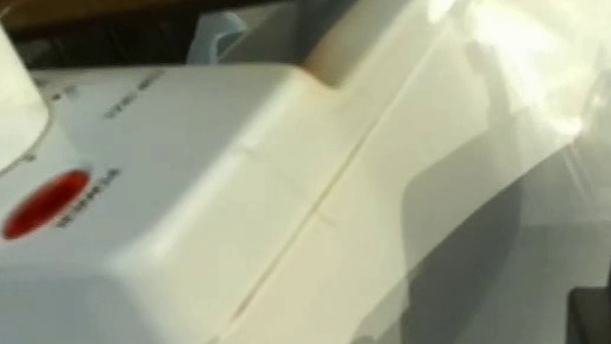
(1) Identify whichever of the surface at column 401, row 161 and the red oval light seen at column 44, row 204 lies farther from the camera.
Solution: the surface at column 401, row 161
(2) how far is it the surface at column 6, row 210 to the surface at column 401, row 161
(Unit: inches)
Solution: roughly 3 inches
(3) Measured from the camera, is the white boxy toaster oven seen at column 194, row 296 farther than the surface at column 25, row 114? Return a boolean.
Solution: false
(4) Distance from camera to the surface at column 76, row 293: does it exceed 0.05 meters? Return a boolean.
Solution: true
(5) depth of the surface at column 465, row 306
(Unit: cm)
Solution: roughly 20 centimeters
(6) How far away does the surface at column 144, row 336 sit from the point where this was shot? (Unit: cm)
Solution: roughly 13 centimeters
